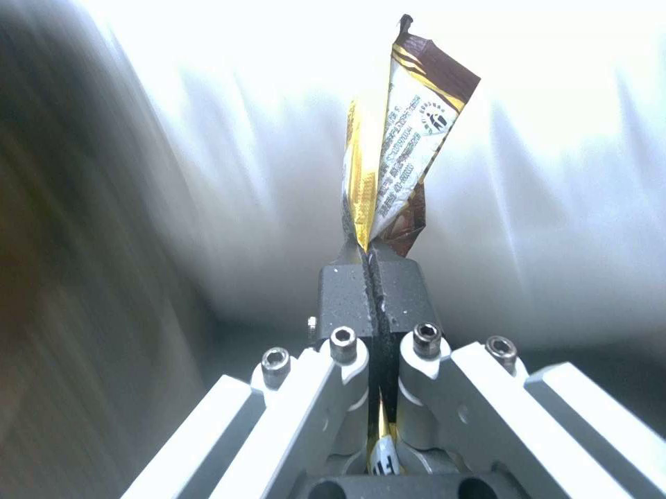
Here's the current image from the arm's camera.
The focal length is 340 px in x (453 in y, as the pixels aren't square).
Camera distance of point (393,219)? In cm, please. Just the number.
12.7

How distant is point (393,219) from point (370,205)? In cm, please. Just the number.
1.0

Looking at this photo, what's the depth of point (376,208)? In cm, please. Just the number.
12.8

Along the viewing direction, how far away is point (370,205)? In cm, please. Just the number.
12.5

